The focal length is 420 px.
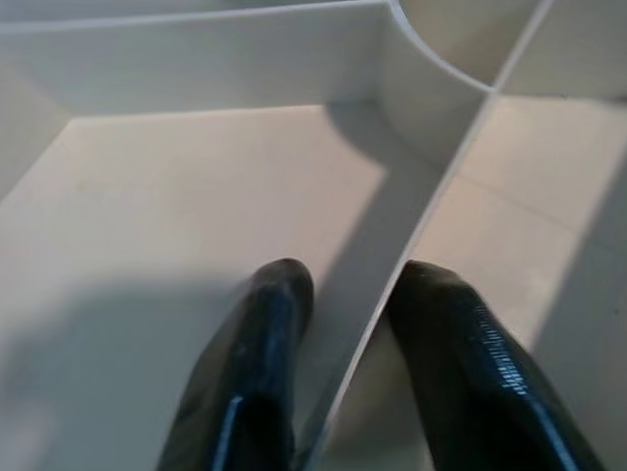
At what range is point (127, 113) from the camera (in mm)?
148

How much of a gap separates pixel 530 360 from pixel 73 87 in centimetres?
15.7

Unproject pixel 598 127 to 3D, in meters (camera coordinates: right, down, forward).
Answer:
(0.082, -0.031, 0.119)

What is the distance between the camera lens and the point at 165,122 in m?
0.145

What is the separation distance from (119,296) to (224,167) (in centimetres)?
5.0

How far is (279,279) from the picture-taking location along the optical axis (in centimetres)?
8.0

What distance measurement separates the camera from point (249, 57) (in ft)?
0.399

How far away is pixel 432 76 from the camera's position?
0.103m

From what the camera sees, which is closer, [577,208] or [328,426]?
[328,426]

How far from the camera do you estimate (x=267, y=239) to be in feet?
0.392

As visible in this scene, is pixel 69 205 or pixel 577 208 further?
pixel 69 205

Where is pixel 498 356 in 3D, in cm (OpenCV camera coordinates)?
(2.8, 1.8, 6.3)

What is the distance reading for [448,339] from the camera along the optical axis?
6.9cm

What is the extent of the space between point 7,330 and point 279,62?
0.354 feet

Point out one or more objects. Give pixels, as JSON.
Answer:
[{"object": "thin upright rib", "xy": [422, 220]}]

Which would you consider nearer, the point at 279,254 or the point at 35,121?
the point at 279,254

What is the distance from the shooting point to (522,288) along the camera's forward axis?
0.103m

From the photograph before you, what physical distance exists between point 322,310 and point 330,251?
0.017 metres
